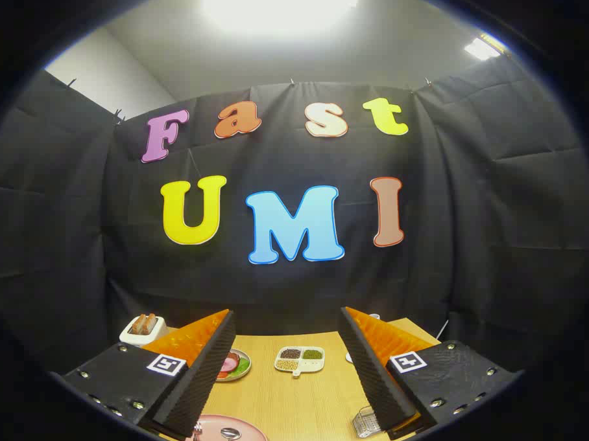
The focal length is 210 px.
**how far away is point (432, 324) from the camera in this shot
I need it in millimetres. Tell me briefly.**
Along the camera's viewing axis, point (432, 324) is 749 millimetres out.

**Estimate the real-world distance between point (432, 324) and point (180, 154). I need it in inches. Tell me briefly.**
Straight-line distance, point (432, 324) to point (180, 154): 58.9 inches.

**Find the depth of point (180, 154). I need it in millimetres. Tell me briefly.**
Relative to the camera, point (180, 154) sits at a depth of 816 millimetres.

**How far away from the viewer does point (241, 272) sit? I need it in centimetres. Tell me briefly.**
Along the camera's viewing axis, point (241, 272) is 78.6 centimetres out.

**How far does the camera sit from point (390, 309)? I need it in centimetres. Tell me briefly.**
The estimated depth of point (390, 309) from the camera is 79.7 centimetres.

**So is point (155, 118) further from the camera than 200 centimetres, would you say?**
no

